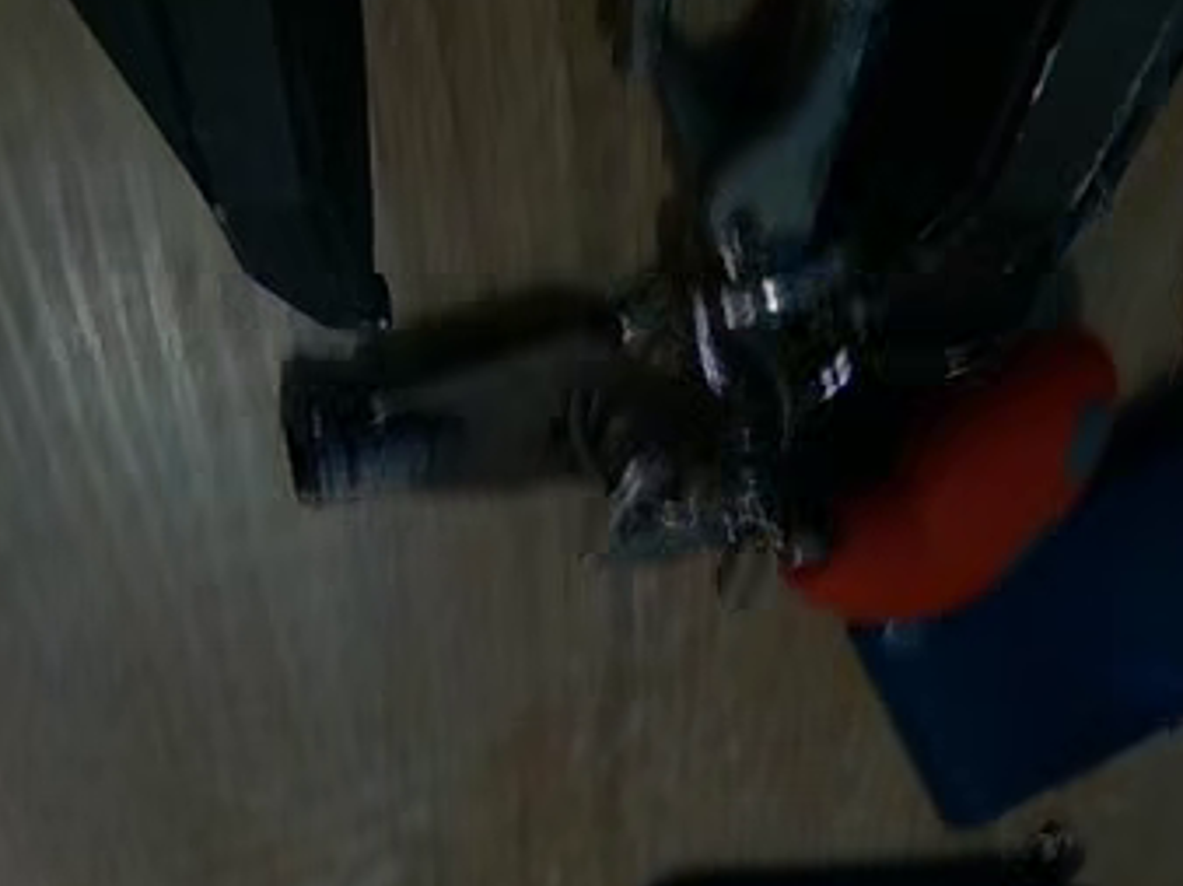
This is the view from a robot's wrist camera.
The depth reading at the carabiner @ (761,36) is 0.134 metres.
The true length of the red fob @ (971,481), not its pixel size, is 0.044 metres.
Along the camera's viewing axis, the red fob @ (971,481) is 0.156 metres out.
